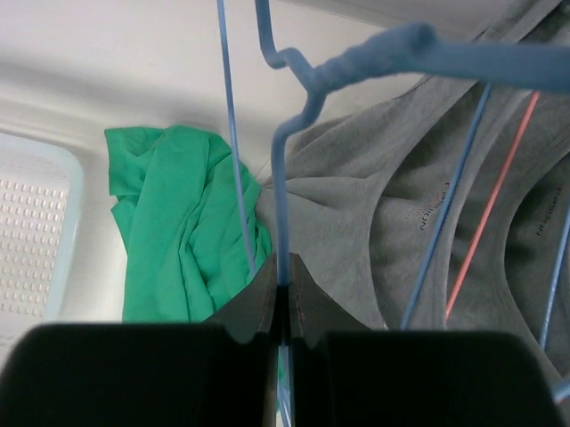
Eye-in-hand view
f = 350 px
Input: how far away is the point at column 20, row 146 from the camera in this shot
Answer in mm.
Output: 371 millimetres.
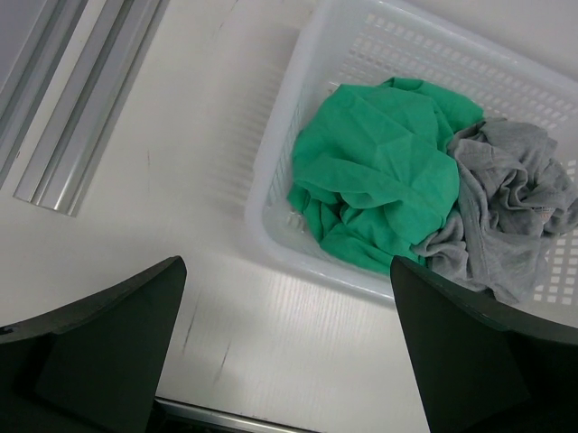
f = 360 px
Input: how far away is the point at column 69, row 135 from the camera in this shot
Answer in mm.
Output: 351 millimetres.
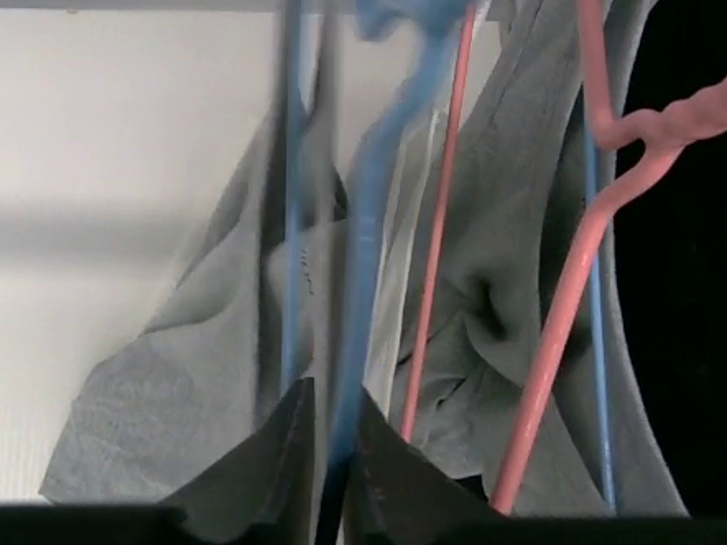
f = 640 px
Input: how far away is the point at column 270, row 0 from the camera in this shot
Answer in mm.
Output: 586 millimetres.
